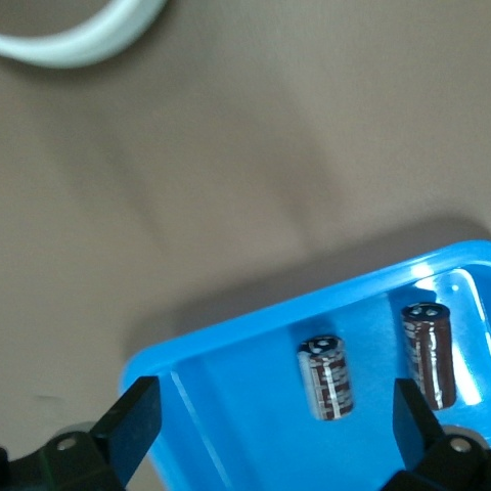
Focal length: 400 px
Q1. vertically in the picture, does the shallow bright blue plastic tray at (240, 430) go down or up to reach the dark brown capacitor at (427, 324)?
[1] down [2] up
A1. 2

Q2. With the shallow bright blue plastic tray at (240, 430) held still, would the gripper need to move right to line up with it?
[1] Yes [2] No
A2. 2

Q3. Along the gripper's pointing axis, does a displacement of 20 centimeters leave the fingertips short of the plane level with the dark brown capacitor?
[1] Yes [2] No
A3. 2

Q4. Does the gripper move toward the dark brown capacitor when it travels right?
[1] Yes [2] No
A4. 1

Q5. Does moving the gripper forward 26 centimeters result in the fingertips passing the shallow bright blue plastic tray at (240, 430)?
[1] Yes [2] No
A5. 1

